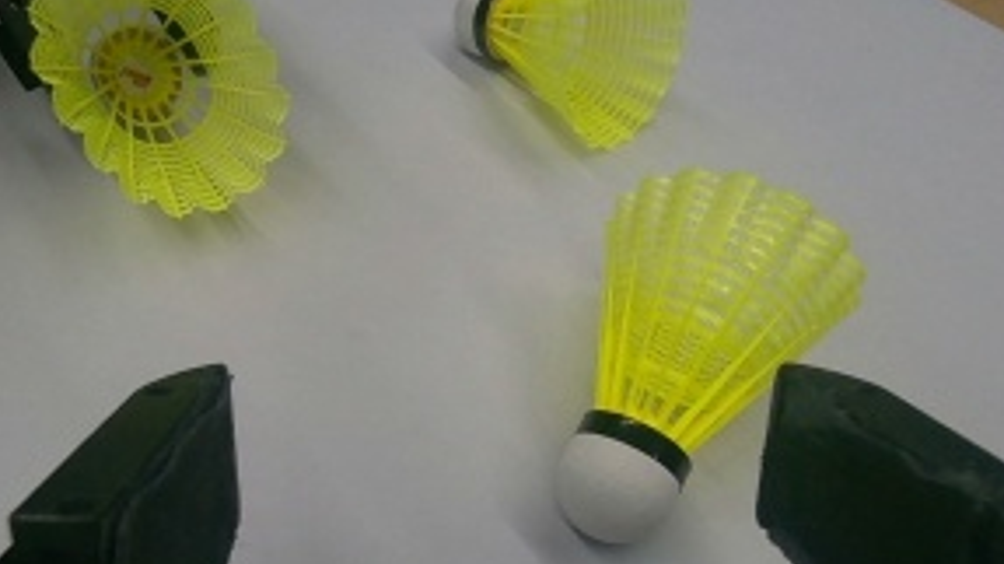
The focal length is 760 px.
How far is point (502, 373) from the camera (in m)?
0.203
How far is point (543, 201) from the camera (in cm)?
24.8
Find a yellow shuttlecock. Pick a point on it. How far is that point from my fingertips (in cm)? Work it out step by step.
Where the fingertips would meet: pixel (491, 419), depth: about 11.2 cm
Yellow shuttlecock: pixel (736, 274), depth: about 16.6 cm
Ahead = object depth - fingertip depth = 16.6 - 11.2 = 5.4 cm
Right of the fingertips: about 5.8 cm
Down from the fingertips: about -2.8 cm
Total distance = sqrt(ahead^2 + right^2 + down^2) = sqrt(5.4^2 + 5.8^2 + (-2.8)^2) = 8.4 cm
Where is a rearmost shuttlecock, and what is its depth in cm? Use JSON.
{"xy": [585, 29], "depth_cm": 26.2}
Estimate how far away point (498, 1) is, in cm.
27.1
